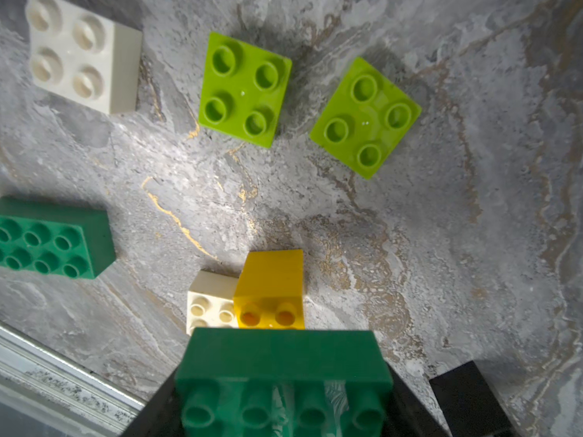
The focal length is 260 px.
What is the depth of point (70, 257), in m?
0.142
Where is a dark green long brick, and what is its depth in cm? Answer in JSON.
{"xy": [48, 238], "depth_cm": 13.8}
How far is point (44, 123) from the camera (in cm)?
13.2
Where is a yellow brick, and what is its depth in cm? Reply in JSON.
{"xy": [269, 290], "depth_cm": 12.0}
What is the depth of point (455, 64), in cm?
11.1
